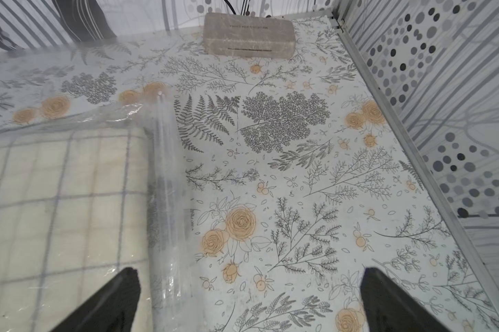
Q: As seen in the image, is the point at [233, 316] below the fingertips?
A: yes
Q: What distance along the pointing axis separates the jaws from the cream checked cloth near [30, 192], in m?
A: 0.14 m
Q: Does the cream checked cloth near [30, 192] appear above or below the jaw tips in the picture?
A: above
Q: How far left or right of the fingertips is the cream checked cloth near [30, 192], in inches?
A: left 9 in
